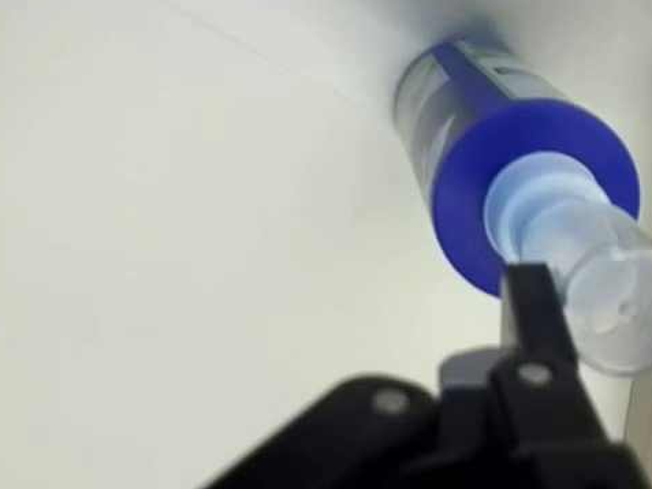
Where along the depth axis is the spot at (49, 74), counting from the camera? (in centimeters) Roughly 37.8 cm from the viewpoint.
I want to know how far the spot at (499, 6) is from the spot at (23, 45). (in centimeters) My estimate is 17.4 cm.
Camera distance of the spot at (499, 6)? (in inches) It's 14.5 in away.
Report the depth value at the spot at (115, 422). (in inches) Close to 16.6 in.
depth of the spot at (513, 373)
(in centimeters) I'd estimate 12.7 cm.
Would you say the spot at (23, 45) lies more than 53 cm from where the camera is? No.
